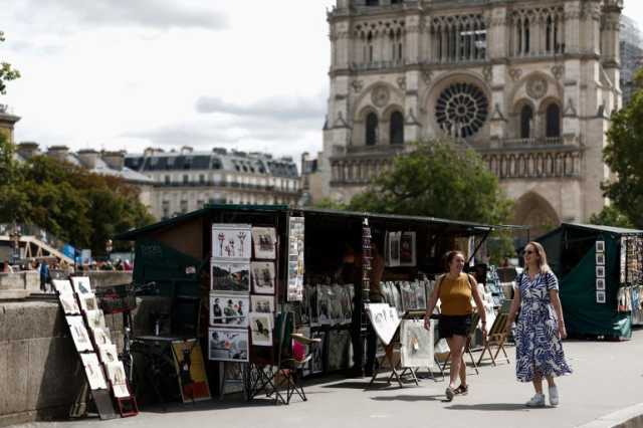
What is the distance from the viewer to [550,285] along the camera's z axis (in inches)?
527

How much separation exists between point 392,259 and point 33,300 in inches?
304

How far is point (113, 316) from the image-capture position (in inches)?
514

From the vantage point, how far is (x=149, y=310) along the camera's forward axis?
45.4 ft

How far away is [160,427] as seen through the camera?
38.2 ft

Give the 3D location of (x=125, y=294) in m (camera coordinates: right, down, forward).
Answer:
(-2.01, 0.83, 13.02)

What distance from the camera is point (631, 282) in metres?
24.1

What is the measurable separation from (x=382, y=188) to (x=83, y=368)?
184 feet

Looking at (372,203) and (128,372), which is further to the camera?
(372,203)

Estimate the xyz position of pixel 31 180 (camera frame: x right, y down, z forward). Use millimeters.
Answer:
(-16694, -1938, 73375)

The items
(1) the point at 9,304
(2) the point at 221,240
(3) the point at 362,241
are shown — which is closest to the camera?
(1) the point at 9,304

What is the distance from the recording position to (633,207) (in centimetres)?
5203

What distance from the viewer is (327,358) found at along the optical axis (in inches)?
648

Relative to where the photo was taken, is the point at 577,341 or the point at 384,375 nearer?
the point at 384,375

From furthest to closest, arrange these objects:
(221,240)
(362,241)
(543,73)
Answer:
(543,73), (362,241), (221,240)

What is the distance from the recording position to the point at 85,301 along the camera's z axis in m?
12.4

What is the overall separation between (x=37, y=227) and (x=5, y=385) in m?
54.9

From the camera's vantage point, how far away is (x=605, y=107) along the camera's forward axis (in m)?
78.6

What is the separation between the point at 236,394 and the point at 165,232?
2.10 m

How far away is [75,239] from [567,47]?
31.7 metres

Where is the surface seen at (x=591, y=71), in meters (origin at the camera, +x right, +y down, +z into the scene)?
(16.42, -8.65, 77.56)

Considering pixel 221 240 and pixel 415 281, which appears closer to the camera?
pixel 221 240

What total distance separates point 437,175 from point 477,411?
51.8 m
